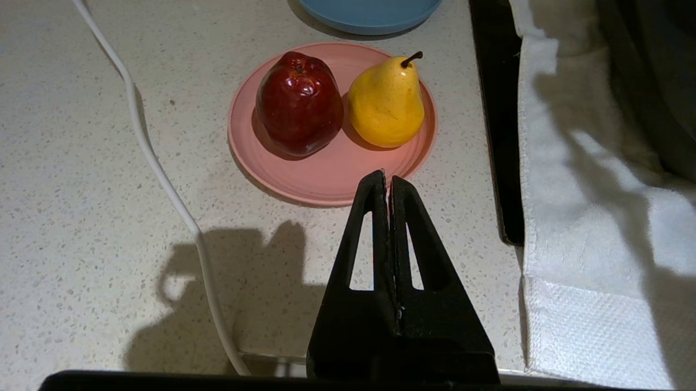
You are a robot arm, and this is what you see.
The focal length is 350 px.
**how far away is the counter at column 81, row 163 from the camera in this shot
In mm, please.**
325

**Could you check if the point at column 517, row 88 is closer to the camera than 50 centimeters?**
Yes.

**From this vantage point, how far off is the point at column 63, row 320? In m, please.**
0.262

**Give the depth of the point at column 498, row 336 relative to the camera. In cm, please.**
27.2

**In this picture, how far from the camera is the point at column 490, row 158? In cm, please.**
35.3

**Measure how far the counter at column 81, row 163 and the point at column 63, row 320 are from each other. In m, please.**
0.143

